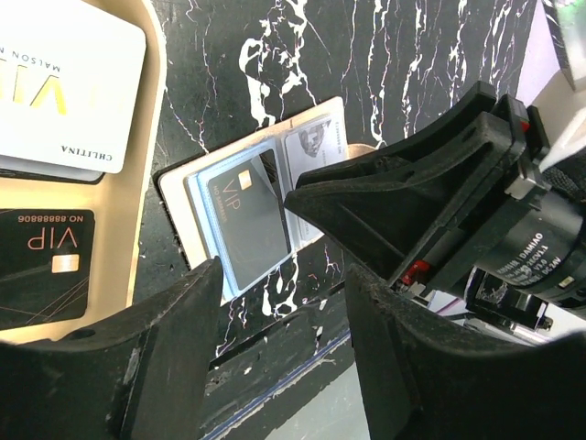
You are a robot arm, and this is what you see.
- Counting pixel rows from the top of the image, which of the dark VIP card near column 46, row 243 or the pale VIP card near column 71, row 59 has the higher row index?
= the dark VIP card
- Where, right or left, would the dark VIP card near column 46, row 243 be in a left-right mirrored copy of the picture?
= right
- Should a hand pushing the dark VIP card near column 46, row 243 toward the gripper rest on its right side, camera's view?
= no
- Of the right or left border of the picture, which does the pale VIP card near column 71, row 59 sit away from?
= right
